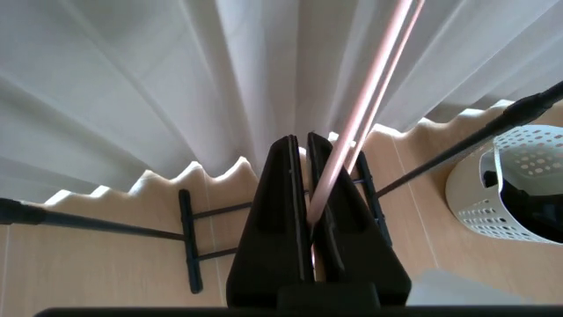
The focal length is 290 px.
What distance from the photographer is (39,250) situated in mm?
1135

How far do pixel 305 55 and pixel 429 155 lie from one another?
855 millimetres

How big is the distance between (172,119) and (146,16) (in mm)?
299

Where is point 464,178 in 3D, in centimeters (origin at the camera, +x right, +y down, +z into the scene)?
(66.9, 7.2, 103.0)

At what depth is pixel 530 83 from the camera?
106.8 centimetres

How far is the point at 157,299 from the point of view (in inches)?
42.37

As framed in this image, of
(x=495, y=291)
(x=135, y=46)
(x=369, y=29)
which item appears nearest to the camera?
(x=135, y=46)

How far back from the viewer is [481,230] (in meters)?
1.041

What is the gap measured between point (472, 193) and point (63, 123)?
1.242 m

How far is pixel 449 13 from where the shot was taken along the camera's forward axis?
54.1 cm

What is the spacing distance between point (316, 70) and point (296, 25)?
0.445 ft

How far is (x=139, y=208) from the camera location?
1.184 metres

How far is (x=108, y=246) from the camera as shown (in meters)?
1.140

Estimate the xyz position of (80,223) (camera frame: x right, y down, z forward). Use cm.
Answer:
(-34.9, 11.4, 50.0)

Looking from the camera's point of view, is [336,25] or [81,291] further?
[81,291]

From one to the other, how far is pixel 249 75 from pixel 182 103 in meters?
0.214

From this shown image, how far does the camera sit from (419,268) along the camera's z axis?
1.096 metres

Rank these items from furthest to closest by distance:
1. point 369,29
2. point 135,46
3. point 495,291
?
point 495,291
point 369,29
point 135,46

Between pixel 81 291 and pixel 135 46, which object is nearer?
pixel 135 46

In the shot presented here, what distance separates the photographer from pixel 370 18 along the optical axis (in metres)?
0.602

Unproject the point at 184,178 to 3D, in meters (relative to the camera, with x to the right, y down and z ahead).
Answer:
(-0.401, 0.084, 1.214)

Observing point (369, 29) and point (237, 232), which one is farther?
point (237, 232)

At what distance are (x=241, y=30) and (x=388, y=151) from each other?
0.982m
